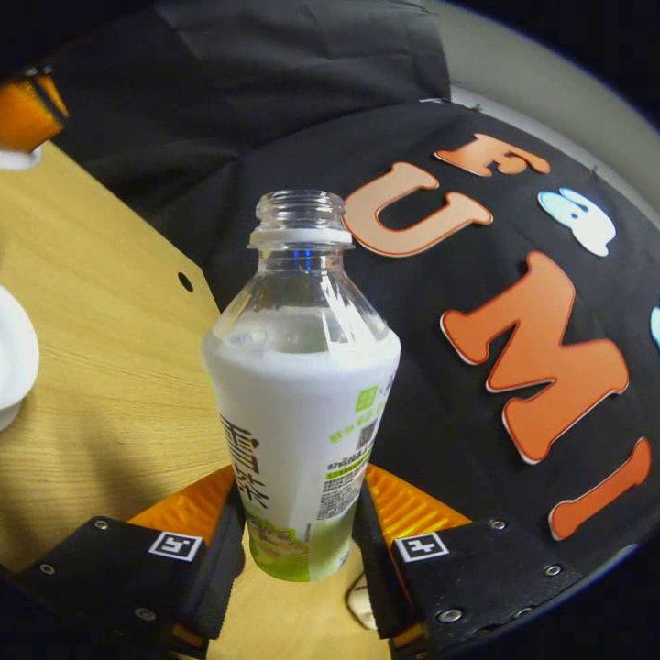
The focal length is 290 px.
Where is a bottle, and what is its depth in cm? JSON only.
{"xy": [302, 349], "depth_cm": 7.4}
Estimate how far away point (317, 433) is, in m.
0.08
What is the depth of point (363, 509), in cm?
9.9
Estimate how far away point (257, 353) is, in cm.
7.5
